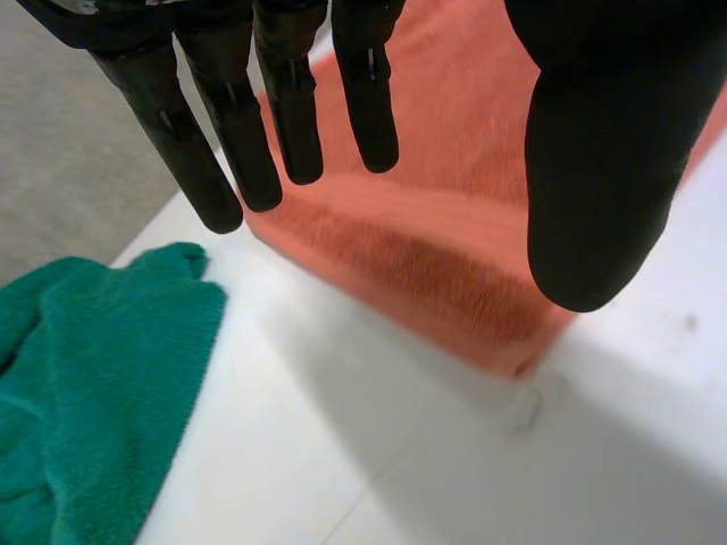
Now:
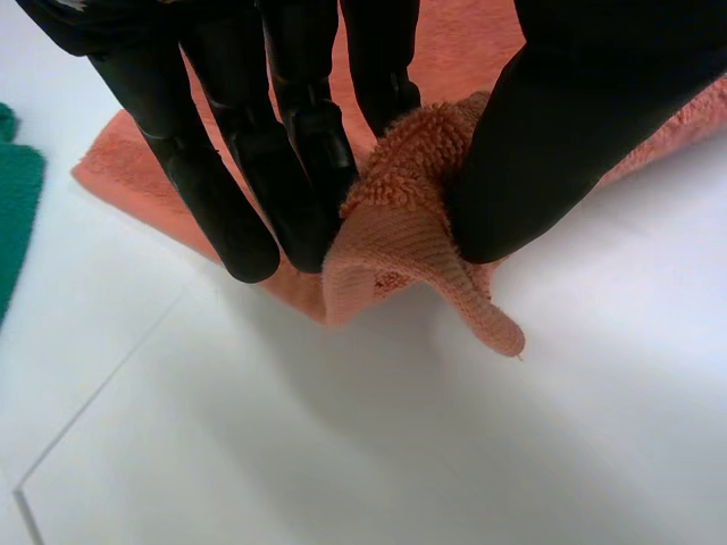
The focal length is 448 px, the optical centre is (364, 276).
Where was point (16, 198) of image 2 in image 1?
[195, 337]
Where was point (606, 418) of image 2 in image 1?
out of view
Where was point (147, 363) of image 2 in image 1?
out of view
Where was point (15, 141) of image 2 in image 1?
[202, 278]
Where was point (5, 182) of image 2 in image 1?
[187, 320]
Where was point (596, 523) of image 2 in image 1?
out of view
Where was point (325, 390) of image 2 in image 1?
out of view
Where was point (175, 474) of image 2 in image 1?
out of view
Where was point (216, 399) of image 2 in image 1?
out of view
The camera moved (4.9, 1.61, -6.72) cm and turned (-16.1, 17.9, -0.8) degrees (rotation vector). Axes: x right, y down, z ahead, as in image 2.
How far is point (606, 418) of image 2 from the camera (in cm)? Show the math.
Match in image 1: out of view, so can't triangulate
Depth by eye ~ 17.5 cm
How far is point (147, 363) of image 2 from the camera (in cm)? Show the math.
Match in image 1: out of view, so can't triangulate
Depth by eye ~ 23.5 cm
